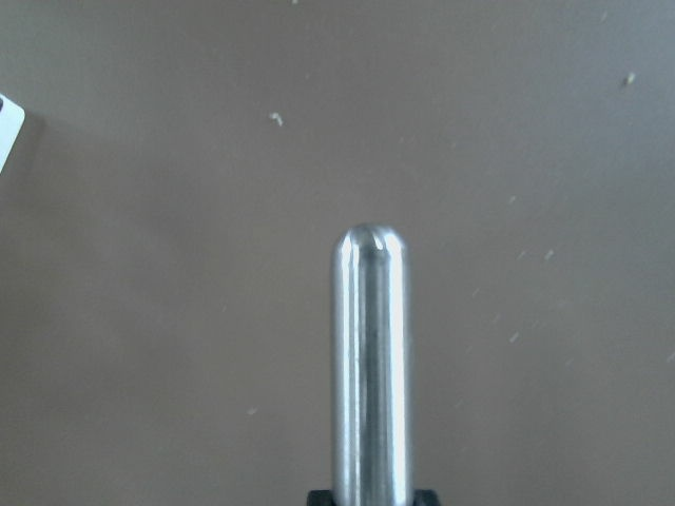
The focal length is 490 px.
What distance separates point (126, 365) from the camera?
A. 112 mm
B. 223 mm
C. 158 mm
B
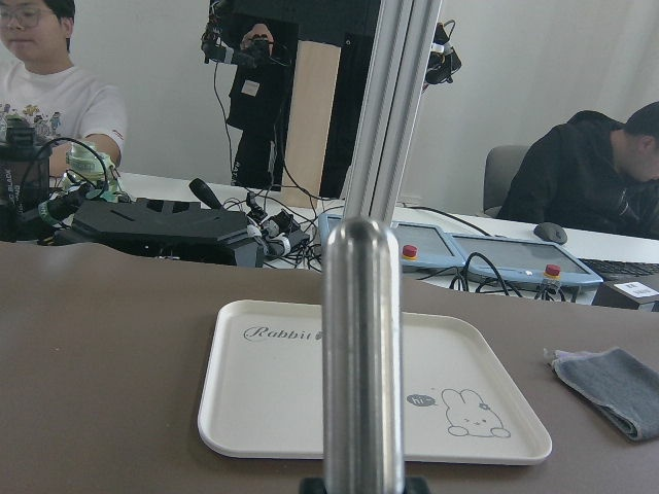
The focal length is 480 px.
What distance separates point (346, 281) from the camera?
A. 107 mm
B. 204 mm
A
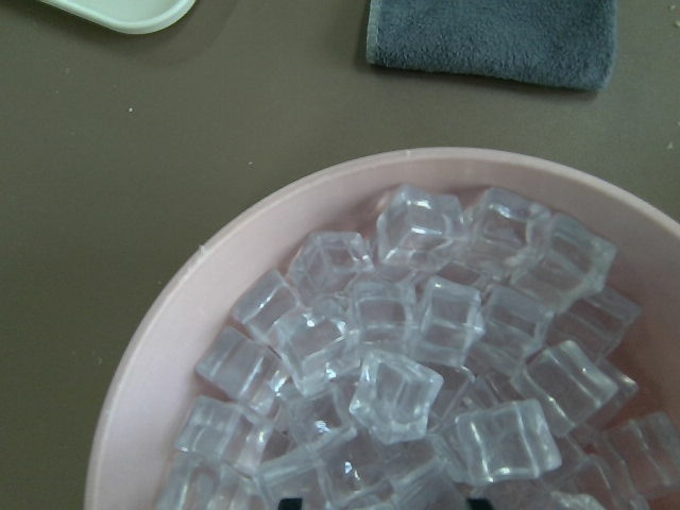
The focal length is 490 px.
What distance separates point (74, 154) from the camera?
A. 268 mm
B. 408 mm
A
